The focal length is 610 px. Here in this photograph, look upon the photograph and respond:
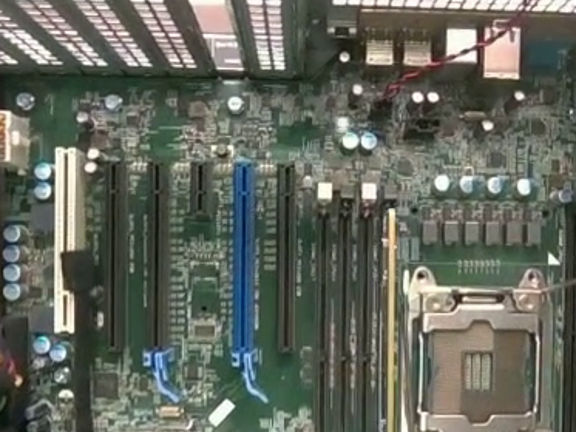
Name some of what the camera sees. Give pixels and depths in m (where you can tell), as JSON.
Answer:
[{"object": "ram", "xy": [393, 363]}, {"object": "empty processor socket", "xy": [479, 372], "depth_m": 0.290}]

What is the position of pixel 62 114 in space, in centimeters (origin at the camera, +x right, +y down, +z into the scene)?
(-10.8, -4.8, 30.8)

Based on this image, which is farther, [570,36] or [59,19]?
[570,36]

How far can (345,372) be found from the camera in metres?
0.292

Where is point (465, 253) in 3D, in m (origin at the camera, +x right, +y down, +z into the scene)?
(0.089, 0.019, 0.298)

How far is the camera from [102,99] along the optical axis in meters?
0.309

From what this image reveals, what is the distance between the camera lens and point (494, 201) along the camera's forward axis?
0.299 m

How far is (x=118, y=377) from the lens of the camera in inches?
11.71

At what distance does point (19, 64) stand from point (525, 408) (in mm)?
293

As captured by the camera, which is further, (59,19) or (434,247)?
(434,247)

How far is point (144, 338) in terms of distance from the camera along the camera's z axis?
298 millimetres

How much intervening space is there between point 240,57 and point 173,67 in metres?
0.034

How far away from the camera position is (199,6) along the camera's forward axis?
0.229 metres

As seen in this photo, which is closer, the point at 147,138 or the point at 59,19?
the point at 59,19

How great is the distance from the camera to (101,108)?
0.308 meters

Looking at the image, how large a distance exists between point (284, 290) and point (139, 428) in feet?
0.323

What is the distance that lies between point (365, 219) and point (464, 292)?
0.061 meters

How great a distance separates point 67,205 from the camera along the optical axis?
0.292m
